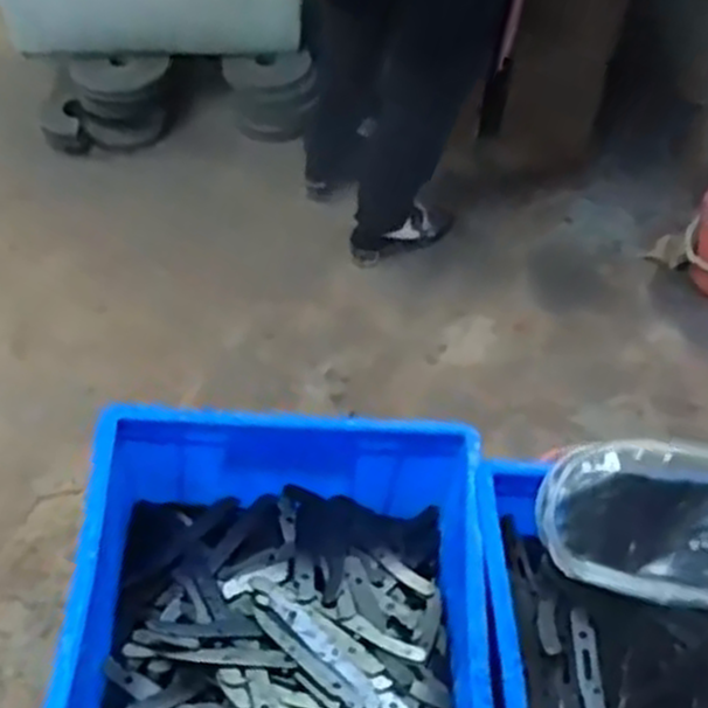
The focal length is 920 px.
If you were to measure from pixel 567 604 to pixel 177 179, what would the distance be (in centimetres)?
154.5

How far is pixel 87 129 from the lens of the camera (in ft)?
6.924

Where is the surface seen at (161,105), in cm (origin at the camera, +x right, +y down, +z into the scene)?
(-42.3, -53.7, 215.2)

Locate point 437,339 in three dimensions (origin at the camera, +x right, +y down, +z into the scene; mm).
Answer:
(165, -24, 1834)

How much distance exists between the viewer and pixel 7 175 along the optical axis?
2044 mm

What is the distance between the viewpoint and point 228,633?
25.86 inches

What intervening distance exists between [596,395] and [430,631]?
44.03 inches

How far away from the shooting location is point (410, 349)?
1.823 meters

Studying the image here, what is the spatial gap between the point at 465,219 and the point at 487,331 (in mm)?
279

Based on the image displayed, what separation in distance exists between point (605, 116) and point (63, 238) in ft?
3.906

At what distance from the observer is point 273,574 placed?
71.1cm

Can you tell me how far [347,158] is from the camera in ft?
6.265

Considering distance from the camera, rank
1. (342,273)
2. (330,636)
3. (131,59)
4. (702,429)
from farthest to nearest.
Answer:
(131,59), (342,273), (702,429), (330,636)

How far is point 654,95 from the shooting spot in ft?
6.858

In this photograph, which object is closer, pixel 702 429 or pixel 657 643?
pixel 657 643

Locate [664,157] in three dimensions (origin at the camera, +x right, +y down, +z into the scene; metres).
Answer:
(0.691, -0.428, 2.132)

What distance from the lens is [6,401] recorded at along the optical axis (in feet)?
5.574

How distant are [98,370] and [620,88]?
126.7 centimetres

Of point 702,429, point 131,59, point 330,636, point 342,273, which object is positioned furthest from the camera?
point 131,59

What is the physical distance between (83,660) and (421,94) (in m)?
1.400

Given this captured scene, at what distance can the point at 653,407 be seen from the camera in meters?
1.681

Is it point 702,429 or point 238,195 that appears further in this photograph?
point 238,195
